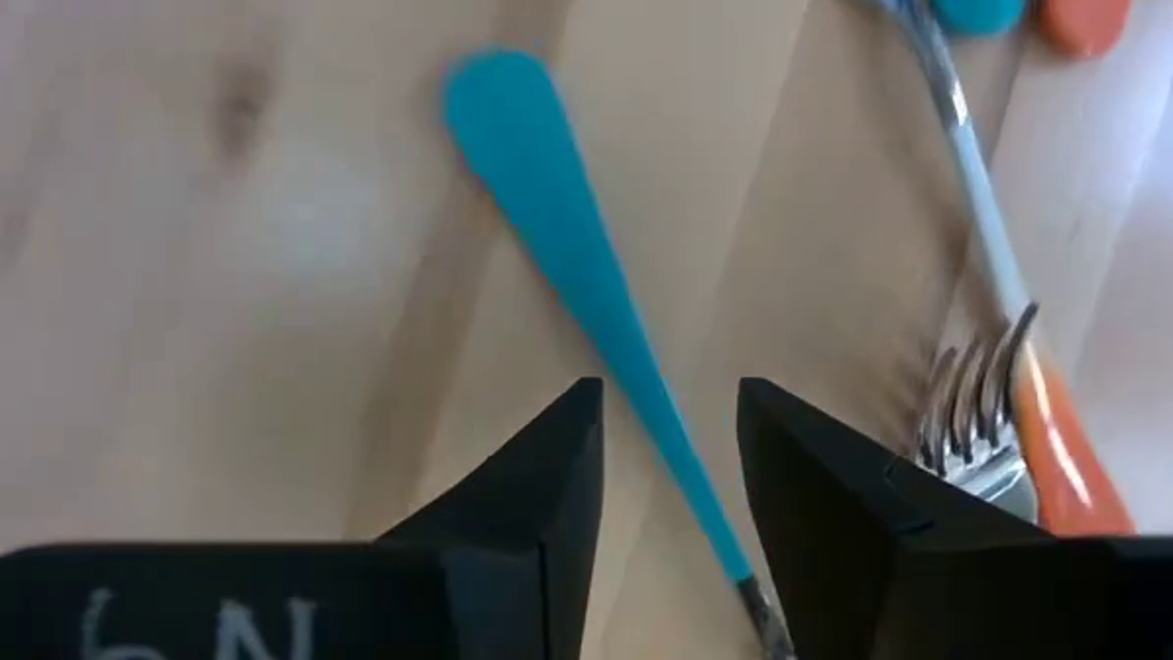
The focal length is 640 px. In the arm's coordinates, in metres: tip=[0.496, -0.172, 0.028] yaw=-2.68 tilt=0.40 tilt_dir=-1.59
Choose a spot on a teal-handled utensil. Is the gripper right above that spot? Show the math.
Teal-handled utensil: at (592, 307)
Where the gripper would land: (660, 397)
Error right in the picture ≈ -0.014 m
Error up in the picture ≈ 0.018 m
Picture right, in the arm's axes = (cos(yaw), sin(yaw)) = (cos(-2.68), sin(-2.68)) = (-0.895, -0.445)
Picture up, in the arm's axes = (-sin(yaw), cos(yaw)) = (0.445, -0.895)
Move = error right × picture right + error up × picture up = -0.014 × (-0.895, -0.445) + 0.018 × (0.445, -0.895) = (0.021, -0.010) m
Target = tip + move = (0.496, -0.172) + (0.021, -0.010) = (0.517, -0.182) m
Length of the move = √(0.021² + (-0.010)²) = 0.023 m
Lined up (within 0.02 m)? 0.023 ≥ 0.02, so no
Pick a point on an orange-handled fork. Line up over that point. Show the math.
Orange-handled fork: at (1022, 435)
Where the gripper would land: (660, 397)
Error right in the picture ≈ 0.084 m
Error up in the picture ≈ -0.011 m
Picture right, in the arm's axes = (cos(yaw), sin(yaw)) = (cos(-2.68), sin(-2.68)) = (-0.895, -0.445)
Picture up, in the arm's axes = (-sin(yaw), cos(yaw)) = (0.445, -0.895)
Move = error right × picture right + error up × picture up = 0.084 × (-0.895, -0.445) + (-0.011) × (0.445, -0.895) = (-0.080, -0.028) m
Target = tip + move = (0.496, -0.172) + (-0.080, -0.028) = (0.416, -0.200) m
Length of the move = √((-0.080)² + (-0.028)²) = 0.085 m
Lined up before the move (within 0.02 m)? 0.085 ≥ 0.02, so no
